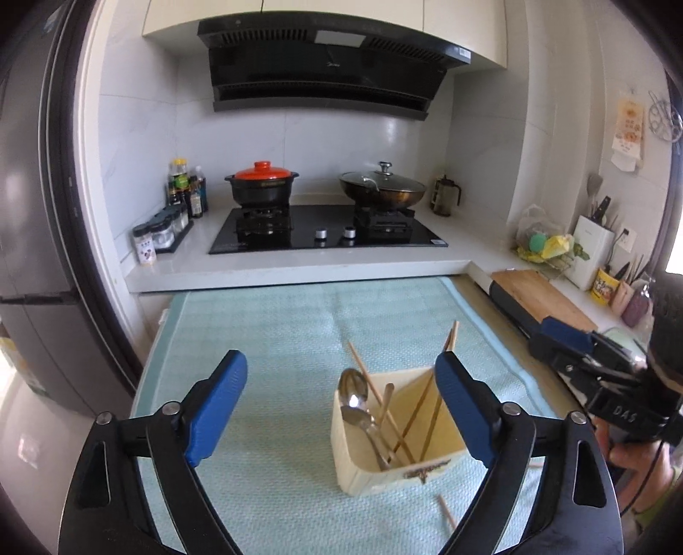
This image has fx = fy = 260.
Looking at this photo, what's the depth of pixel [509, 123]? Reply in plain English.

That's 0.707m.

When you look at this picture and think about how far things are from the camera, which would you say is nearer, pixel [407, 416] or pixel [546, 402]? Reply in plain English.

Pretty sure it's pixel [407, 416].

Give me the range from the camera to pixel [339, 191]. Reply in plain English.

1.160m from the camera.

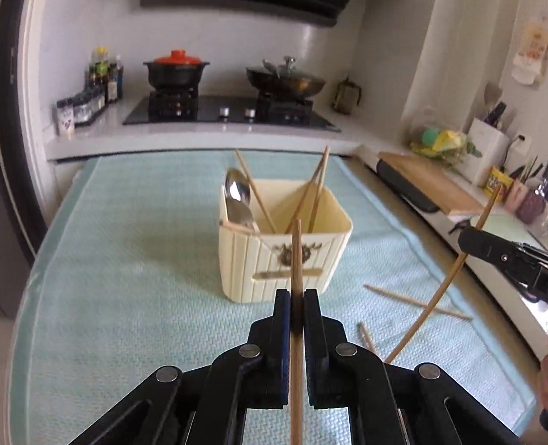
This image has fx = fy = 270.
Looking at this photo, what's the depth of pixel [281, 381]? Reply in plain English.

That's 0.067m.

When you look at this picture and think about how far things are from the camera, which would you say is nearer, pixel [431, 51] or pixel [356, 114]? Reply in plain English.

Pretty sure it's pixel [431, 51].

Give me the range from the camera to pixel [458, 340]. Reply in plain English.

0.345m from the camera.

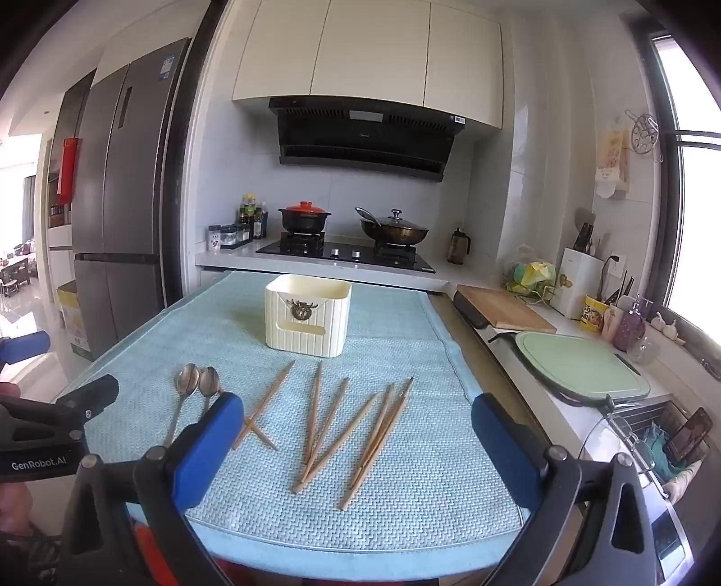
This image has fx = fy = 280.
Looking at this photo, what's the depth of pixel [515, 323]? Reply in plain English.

That's 0.623m.

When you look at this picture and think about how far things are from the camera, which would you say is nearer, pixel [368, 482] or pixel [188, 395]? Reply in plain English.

Pretty sure it's pixel [368, 482].

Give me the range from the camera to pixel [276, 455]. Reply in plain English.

0.313m from the camera.

